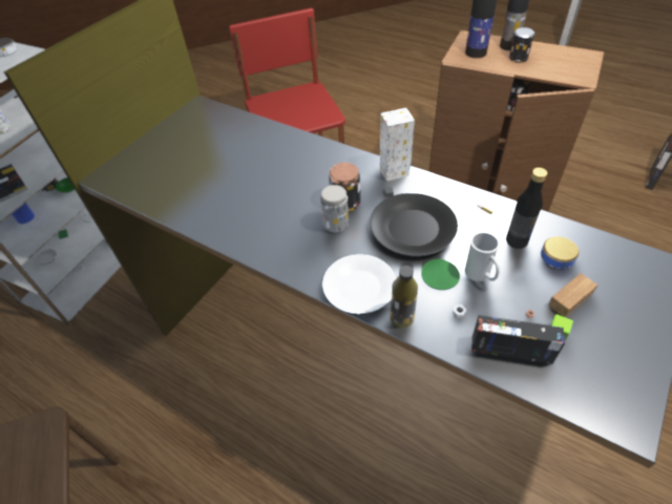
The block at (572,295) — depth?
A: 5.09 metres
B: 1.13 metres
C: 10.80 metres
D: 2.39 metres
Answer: B
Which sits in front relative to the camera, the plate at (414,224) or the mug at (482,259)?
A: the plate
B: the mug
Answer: B
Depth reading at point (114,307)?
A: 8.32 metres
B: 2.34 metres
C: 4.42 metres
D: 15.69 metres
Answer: B
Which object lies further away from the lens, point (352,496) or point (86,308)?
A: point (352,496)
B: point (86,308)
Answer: B
